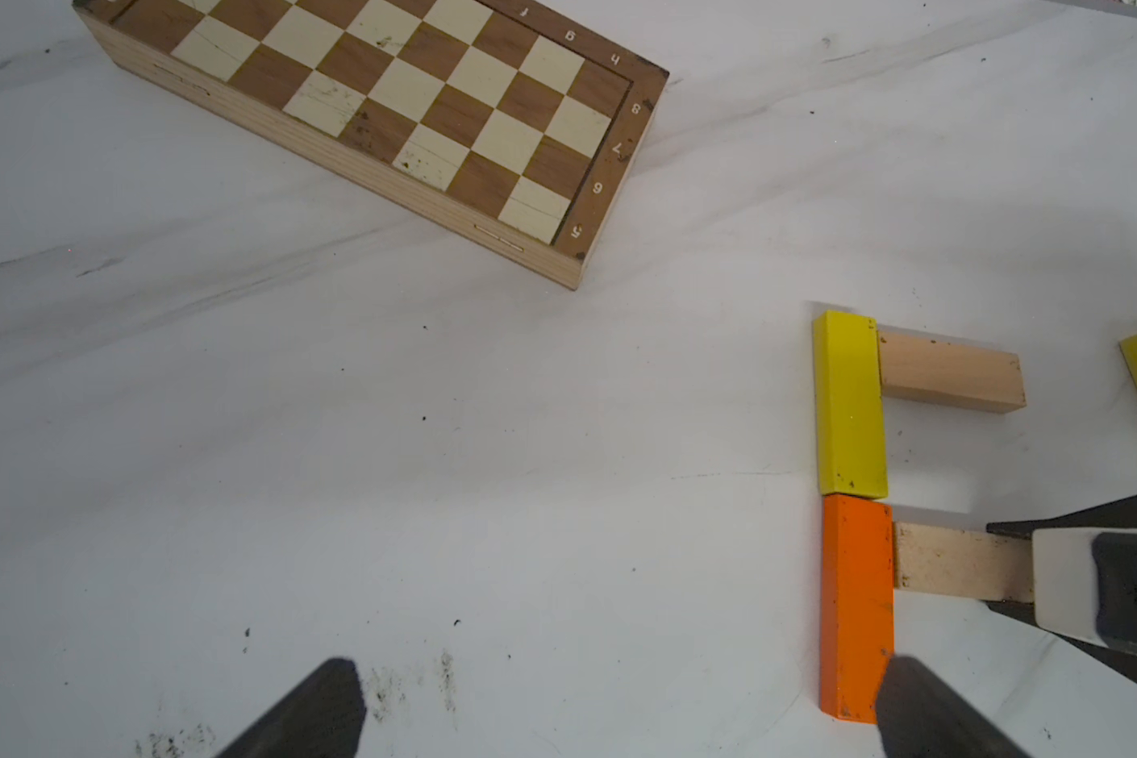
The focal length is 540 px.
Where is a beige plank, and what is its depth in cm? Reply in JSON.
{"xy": [933, 371], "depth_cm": 28.8}
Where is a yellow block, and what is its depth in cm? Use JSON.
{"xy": [852, 442], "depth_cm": 26.4}
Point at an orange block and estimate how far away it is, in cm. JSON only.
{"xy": [858, 522], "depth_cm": 25.4}
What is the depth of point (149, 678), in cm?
19.5
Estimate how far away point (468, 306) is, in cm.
25.9
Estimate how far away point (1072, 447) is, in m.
0.310
